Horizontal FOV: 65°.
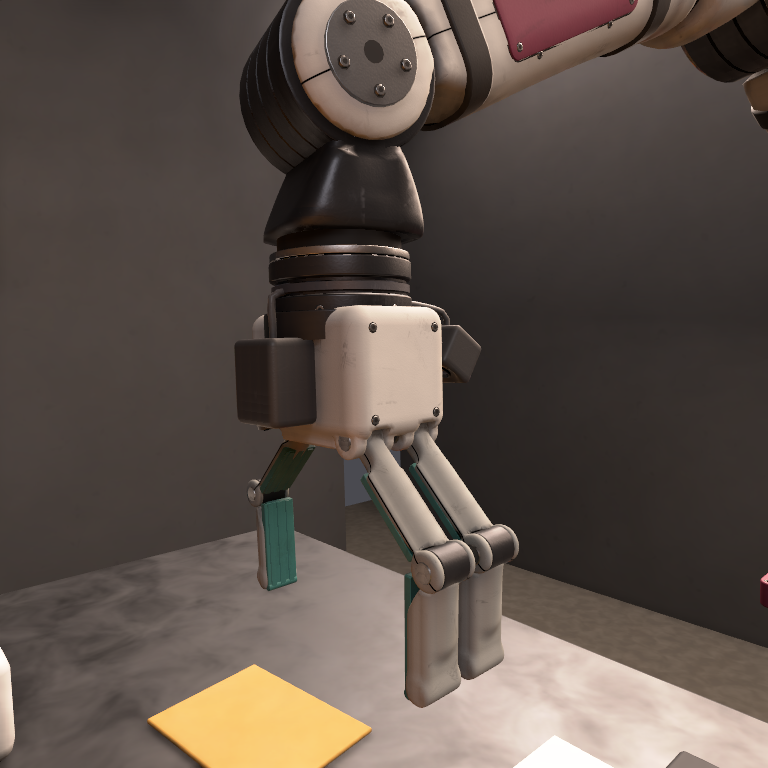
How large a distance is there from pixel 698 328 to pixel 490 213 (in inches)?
40.93

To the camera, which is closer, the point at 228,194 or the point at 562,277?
the point at 228,194

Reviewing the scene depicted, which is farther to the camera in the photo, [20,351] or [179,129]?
[179,129]

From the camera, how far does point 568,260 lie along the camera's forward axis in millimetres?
2402

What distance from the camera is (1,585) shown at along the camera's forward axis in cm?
176.1

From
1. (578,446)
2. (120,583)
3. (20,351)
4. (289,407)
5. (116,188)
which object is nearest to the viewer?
(289,407)

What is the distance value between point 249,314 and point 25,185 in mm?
804

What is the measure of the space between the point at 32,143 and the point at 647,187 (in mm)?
2014

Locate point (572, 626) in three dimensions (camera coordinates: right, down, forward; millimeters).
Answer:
(668, 860, 2129)

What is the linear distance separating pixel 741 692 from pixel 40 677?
188.4 centimetres

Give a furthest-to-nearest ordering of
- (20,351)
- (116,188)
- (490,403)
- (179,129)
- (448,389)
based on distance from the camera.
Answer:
(448,389), (490,403), (179,129), (116,188), (20,351)

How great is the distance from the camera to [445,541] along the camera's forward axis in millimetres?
218

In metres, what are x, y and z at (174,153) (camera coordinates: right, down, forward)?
(-0.715, -0.786, 2.049)

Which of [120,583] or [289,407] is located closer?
[289,407]

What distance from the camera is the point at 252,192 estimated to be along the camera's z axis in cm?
224.7

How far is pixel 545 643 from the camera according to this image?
55.7 centimetres

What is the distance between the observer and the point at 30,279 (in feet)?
5.845

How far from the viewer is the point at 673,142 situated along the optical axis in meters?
2.069

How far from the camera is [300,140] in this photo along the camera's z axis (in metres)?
0.249

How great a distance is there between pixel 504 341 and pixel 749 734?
2.301 metres

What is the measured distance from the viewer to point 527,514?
2632mm

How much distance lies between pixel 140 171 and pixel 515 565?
2181 mm

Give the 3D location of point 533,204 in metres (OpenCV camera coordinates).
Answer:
(0.624, -0.749, 2.507)
